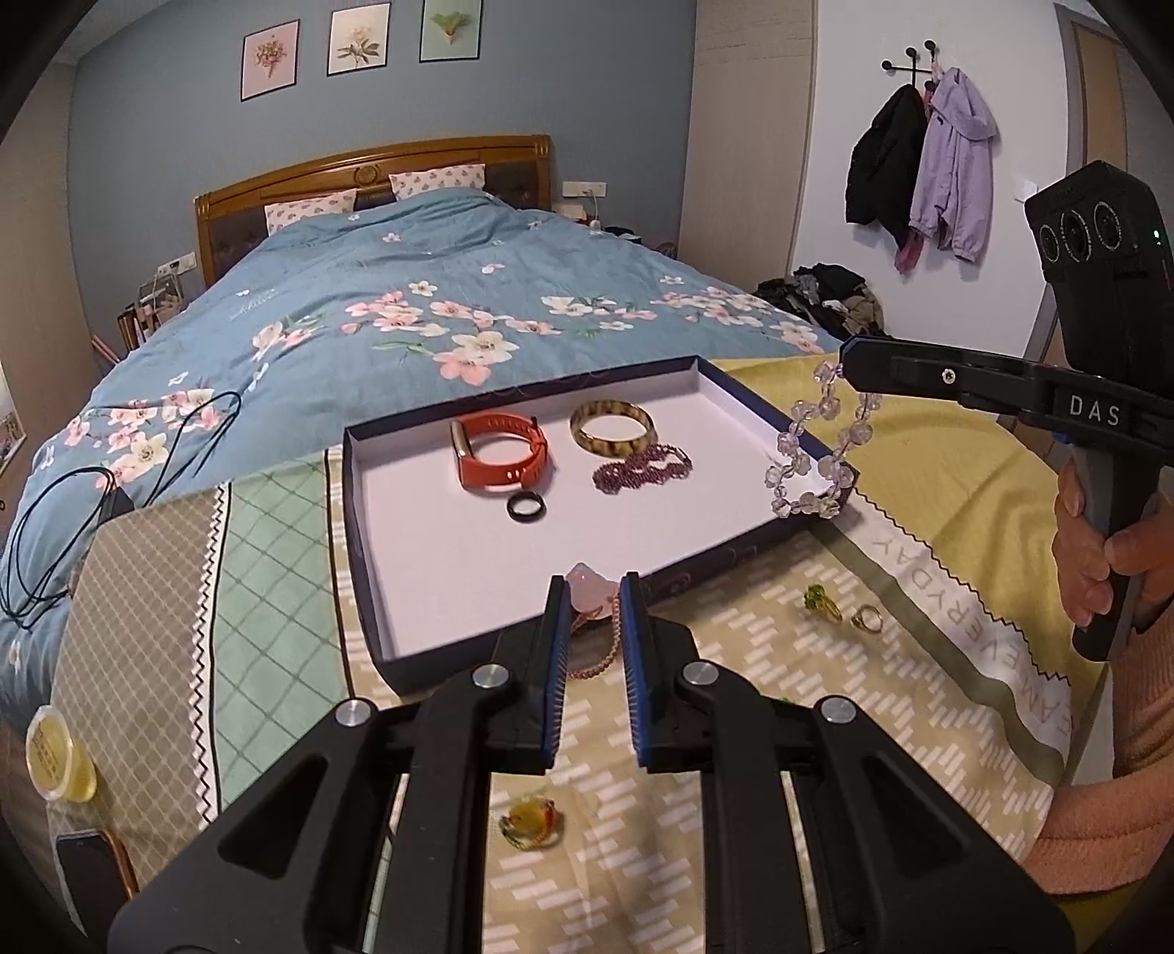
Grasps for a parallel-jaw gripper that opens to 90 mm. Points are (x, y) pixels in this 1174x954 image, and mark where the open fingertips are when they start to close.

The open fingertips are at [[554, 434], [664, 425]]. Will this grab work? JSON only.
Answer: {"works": true}

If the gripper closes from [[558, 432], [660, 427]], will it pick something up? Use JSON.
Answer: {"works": true}

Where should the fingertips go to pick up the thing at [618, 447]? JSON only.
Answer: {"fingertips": [[557, 424], [666, 434]]}

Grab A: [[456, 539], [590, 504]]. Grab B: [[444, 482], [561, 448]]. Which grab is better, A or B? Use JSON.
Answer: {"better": "B", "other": "slips"}

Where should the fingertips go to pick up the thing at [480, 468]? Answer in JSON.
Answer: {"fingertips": [[442, 478], [564, 456]]}

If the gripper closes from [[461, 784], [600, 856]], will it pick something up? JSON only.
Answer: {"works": true}

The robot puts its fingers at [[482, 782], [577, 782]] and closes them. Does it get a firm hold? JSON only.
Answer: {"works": false, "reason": "slips"}

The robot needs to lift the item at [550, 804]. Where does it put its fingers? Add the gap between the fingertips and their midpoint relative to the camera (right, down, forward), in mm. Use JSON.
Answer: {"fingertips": [[452, 806], [605, 828]], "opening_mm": 58, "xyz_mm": [-24, 130, 131]}

